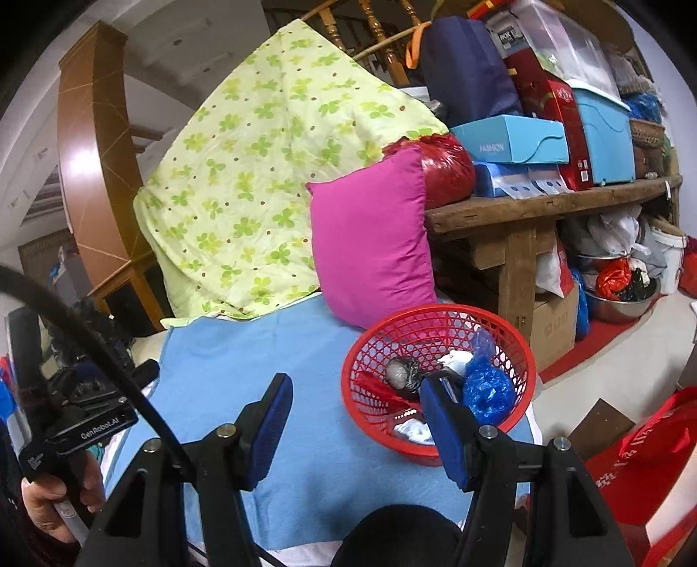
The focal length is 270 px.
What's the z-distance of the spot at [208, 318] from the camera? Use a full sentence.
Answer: Seen from the camera, the spot at [208, 318] lies at a depth of 91.7 centimetres.
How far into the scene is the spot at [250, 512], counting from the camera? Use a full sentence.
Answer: The estimated depth of the spot at [250, 512] from the camera is 28.9 centimetres.
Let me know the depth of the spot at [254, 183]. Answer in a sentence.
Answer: The distance from the camera to the spot at [254, 183] comes out to 106.7 centimetres.
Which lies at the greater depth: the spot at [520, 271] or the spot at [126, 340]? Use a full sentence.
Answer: Between the spot at [520, 271] and the spot at [126, 340], the object deeper in the scene is the spot at [126, 340].
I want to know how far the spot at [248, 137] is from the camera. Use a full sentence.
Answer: The z-distance from the camera to the spot at [248, 137] is 98.7 centimetres.
